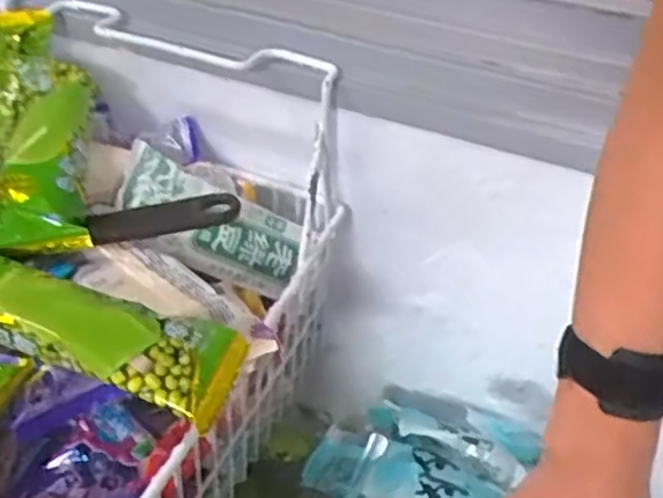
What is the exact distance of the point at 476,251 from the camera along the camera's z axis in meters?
0.58

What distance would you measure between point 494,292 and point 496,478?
0.14 metres

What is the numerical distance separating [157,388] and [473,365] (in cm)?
32.0

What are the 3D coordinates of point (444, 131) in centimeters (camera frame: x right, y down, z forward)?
(7.4, -7.7, 51.8)

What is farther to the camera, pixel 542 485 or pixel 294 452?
pixel 294 452

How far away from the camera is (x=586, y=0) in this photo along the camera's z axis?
1.600 ft

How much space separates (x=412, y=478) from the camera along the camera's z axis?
0.56 metres

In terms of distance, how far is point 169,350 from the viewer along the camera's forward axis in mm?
412

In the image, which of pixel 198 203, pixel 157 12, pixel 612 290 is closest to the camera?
pixel 612 290

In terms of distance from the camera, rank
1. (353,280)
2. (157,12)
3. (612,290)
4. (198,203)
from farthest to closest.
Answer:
1. (353,280)
2. (157,12)
3. (198,203)
4. (612,290)

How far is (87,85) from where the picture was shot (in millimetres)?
557

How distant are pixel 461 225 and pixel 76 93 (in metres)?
0.29

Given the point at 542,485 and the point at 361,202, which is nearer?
the point at 542,485

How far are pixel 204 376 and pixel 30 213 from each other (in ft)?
0.51

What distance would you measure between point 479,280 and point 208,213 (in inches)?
8.46

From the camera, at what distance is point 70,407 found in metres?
0.42

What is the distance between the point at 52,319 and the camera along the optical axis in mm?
406

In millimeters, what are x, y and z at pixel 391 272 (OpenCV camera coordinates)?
(46, 18, 611)

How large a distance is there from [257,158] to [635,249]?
0.993ft

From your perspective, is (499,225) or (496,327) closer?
(499,225)

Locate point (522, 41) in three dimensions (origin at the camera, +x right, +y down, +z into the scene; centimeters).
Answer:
(12.0, -13.0, 50.0)

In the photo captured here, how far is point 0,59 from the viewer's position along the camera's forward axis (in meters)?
0.57

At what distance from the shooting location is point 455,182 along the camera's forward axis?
1.767 ft
